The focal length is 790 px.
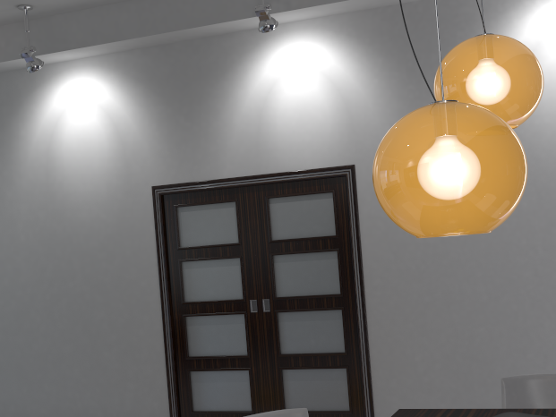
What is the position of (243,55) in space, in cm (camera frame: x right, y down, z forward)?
(-26, -120, 633)

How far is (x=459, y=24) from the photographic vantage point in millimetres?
5657

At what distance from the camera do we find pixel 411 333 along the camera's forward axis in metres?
5.78

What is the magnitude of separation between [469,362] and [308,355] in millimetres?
1253

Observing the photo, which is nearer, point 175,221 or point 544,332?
point 544,332

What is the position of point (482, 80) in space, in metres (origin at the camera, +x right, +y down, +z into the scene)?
(0.63, -0.40, 2.43)

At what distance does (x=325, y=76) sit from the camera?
19.9 feet

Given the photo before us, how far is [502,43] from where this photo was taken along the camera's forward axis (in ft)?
8.10

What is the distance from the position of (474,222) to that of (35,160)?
236 inches

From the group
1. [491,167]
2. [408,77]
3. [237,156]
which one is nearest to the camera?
[491,167]

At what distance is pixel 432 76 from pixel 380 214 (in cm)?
107

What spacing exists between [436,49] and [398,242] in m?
1.43

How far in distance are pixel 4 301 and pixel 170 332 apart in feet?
5.56

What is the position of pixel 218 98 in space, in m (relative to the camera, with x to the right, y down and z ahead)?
(-0.47, -0.87, 6.42)

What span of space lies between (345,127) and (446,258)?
1.24 m

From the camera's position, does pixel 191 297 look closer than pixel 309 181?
No

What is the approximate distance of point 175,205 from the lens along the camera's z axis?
6589 mm

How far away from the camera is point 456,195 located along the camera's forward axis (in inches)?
65.6

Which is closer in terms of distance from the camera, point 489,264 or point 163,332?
point 489,264

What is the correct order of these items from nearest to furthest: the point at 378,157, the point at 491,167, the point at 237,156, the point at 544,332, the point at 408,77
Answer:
1. the point at 491,167
2. the point at 378,157
3. the point at 544,332
4. the point at 408,77
5. the point at 237,156

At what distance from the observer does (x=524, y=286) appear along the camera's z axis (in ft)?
17.9

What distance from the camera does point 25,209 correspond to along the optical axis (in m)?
7.16

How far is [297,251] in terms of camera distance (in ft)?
20.2
